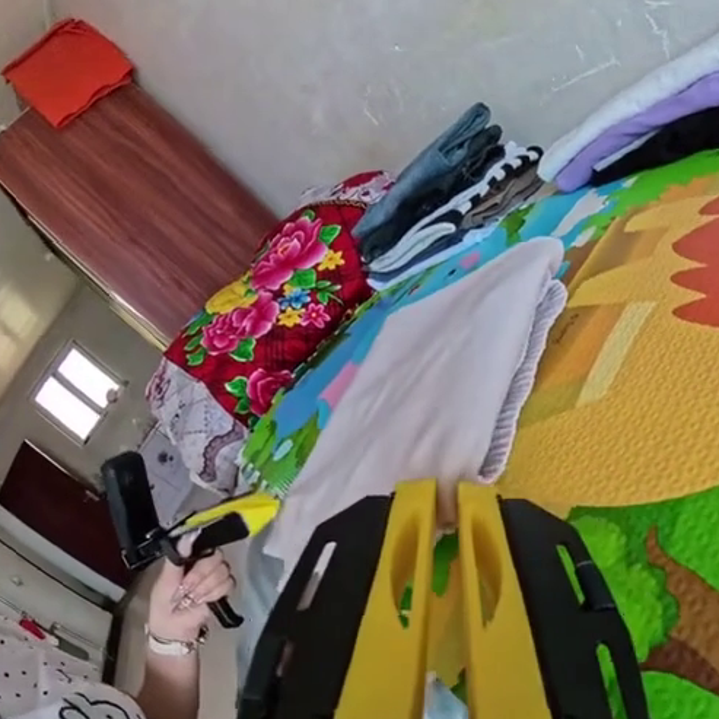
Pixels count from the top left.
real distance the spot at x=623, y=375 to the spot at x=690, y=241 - 0.177 m
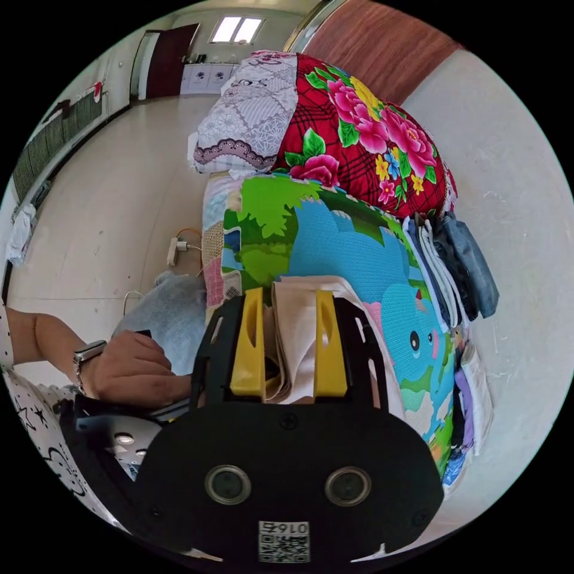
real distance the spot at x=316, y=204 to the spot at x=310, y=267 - 0.160 m
